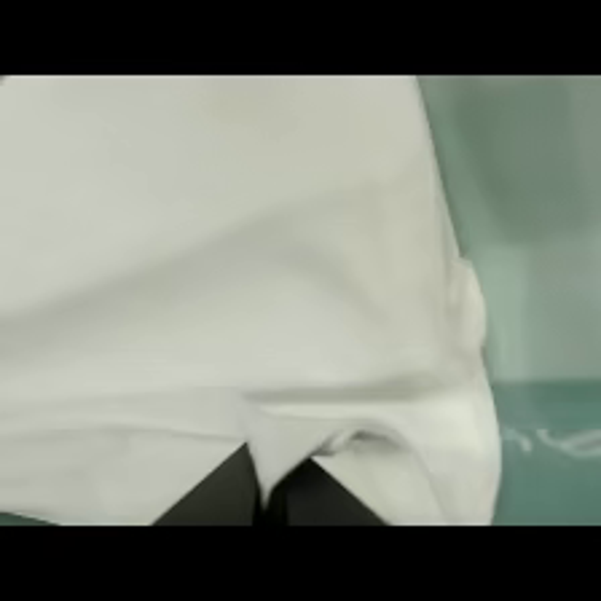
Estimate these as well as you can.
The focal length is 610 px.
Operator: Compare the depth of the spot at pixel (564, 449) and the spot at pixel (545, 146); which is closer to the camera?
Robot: the spot at pixel (545, 146)
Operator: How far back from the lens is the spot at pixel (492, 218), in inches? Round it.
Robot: 7 inches
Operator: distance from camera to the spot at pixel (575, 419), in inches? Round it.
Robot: 8 inches
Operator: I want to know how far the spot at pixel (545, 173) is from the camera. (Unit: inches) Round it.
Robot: 7 inches
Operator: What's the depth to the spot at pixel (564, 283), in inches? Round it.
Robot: 7 inches
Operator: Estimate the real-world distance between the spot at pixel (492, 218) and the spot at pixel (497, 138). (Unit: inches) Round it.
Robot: 1 inch
